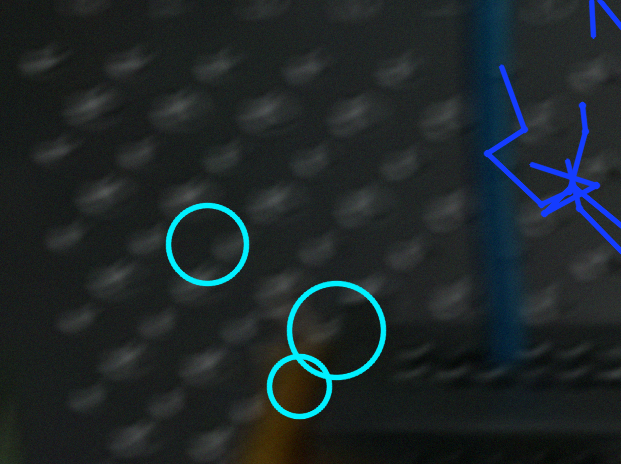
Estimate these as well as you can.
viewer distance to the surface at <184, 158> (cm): 28.9
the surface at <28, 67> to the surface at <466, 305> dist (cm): 10.8
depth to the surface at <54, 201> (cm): 30.4
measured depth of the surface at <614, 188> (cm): 25.8
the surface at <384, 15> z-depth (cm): 26.3
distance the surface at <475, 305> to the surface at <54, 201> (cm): 9.8
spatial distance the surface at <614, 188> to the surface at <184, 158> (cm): 9.3
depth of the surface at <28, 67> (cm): 29.5
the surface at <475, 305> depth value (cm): 27.7
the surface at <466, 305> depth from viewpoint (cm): 28.0
